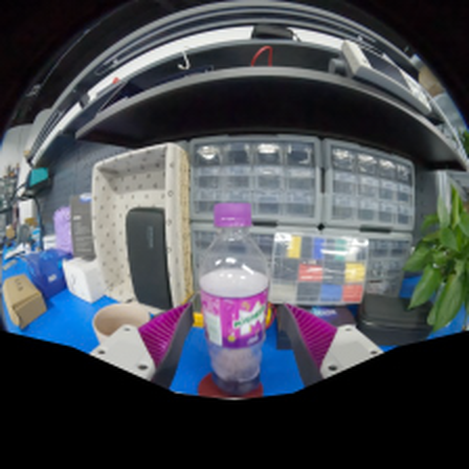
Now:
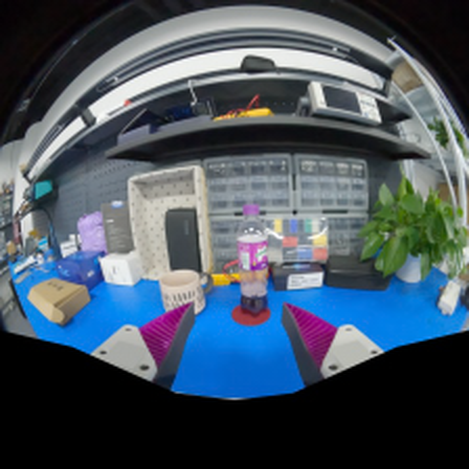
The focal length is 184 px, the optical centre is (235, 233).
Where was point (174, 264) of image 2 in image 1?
[137, 287]
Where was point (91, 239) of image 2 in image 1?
[61, 237]
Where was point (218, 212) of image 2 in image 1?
[205, 218]
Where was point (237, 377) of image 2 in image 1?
out of view
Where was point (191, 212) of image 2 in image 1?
[158, 214]
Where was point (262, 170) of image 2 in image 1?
[276, 159]
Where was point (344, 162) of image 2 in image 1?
[389, 159]
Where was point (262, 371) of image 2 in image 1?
out of view
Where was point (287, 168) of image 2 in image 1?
[314, 158]
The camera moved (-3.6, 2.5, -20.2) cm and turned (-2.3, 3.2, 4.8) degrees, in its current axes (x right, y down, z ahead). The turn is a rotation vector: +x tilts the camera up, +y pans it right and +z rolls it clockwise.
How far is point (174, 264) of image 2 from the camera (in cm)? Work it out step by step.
Match in image 1: (137, 287)
Lens distortion: too large to triangulate
Depth by eye ≈ 54.6 cm
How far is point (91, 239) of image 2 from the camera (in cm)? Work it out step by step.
Match in image 1: (61, 237)
Lens distortion: too large to triangulate
Depth by eye ≈ 58.8 cm
